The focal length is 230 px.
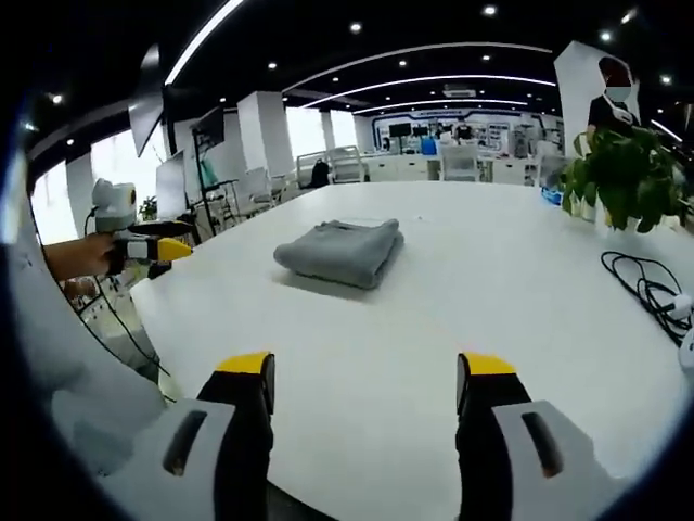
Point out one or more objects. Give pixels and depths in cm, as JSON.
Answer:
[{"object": "grey towel", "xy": [339, 251], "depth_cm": 35.1}]

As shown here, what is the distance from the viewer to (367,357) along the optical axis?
0.22 m

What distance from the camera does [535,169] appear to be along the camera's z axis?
74.85 inches

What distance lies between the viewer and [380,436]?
0.14 m

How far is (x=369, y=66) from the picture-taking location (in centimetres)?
359.5

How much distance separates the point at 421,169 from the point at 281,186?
230.3 centimetres

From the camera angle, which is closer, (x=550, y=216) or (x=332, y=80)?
(x=550, y=216)

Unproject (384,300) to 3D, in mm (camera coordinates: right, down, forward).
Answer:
(35, 63, 304)

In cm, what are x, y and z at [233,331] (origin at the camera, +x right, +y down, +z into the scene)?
(-17.5, 11.0, 27.5)

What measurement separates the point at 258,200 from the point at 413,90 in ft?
17.16

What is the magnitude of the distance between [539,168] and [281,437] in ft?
9.43

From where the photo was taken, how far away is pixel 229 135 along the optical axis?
3970 millimetres

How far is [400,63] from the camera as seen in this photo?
3422mm

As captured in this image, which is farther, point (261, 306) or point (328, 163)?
point (328, 163)

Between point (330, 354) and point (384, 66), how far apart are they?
5.30 meters

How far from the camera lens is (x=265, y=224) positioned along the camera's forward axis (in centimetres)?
75.5

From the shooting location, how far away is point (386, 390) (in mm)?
182

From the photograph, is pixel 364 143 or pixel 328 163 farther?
pixel 364 143
